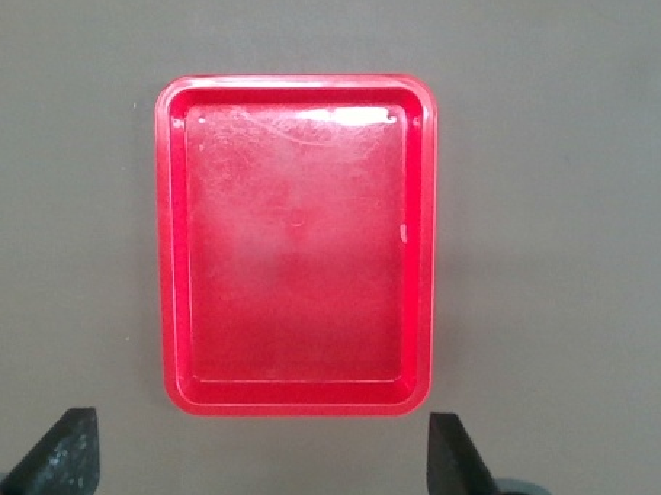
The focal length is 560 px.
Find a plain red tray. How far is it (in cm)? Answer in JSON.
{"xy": [175, 247], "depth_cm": 55.2}
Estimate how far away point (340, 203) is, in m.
0.567
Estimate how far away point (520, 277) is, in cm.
57.3
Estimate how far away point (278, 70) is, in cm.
55.4
